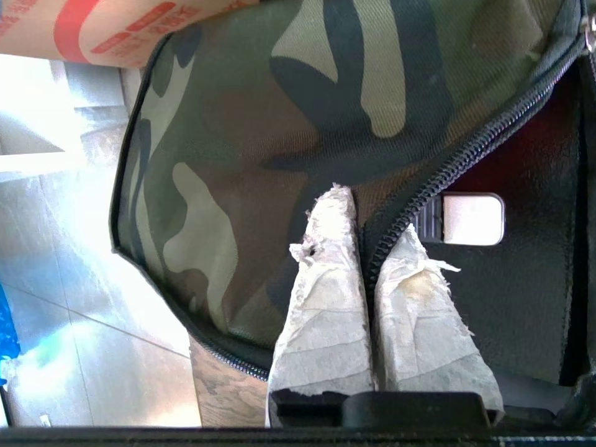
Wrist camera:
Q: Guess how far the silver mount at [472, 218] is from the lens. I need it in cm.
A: approximately 17.9 centimetres
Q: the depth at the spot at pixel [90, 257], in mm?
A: approximately 968 millimetres
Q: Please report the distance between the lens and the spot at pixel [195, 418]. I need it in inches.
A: approximately 29.9 inches
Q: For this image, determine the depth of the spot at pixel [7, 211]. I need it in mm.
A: approximately 1397 millimetres
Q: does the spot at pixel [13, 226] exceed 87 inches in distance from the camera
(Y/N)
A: N
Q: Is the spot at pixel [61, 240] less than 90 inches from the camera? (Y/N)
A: Y
